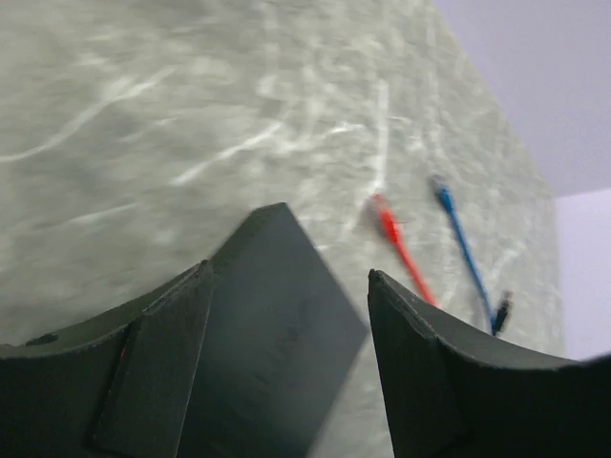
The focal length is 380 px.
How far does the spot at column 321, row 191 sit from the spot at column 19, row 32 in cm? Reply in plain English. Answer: As the crow flies, the spot at column 19, row 32 to the spot at column 321, row 191 is 16.8 centimetres.
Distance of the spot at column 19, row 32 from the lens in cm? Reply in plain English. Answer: The camera sees the spot at column 19, row 32 at a depth of 13.7 centimetres.
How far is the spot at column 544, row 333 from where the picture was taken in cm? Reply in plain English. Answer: The camera sees the spot at column 544, row 333 at a depth of 60.9 centimetres.
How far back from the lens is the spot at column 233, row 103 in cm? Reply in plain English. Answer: The estimated depth of the spot at column 233, row 103 from the camera is 20.4 centimetres.
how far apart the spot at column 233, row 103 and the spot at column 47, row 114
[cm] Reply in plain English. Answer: As the crow flies, the spot at column 233, row 103 to the spot at column 47, row 114 is 9.0 centimetres.
